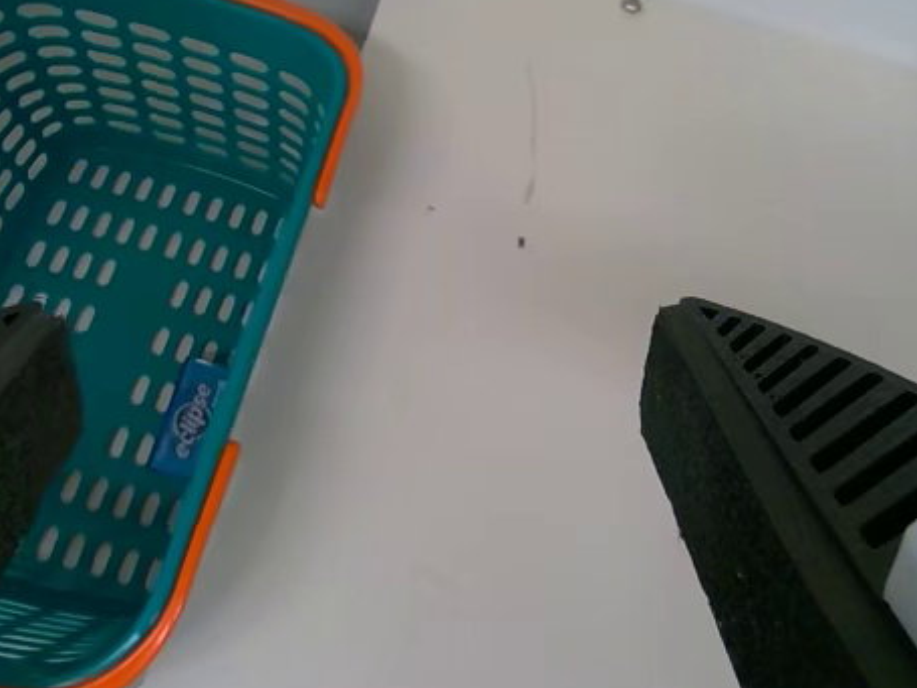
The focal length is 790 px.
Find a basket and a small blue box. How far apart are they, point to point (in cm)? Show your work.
Basket: at (95, 134), depth ≈ 59.6 cm
Small blue box: at (202, 378), depth ≈ 53.2 cm
Gap in the image plane ≈ 20.1 cm
Depth gap = 59.6 - 53.2 = 6.4 cm
Total distance = sqrt(gap in the image plane^2 + depth gap^2) = sqrt(20.1^2 + 6.4^2) = 21.1 cm
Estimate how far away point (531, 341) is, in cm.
45.3
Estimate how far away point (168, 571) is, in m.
0.330
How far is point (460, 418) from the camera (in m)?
0.431
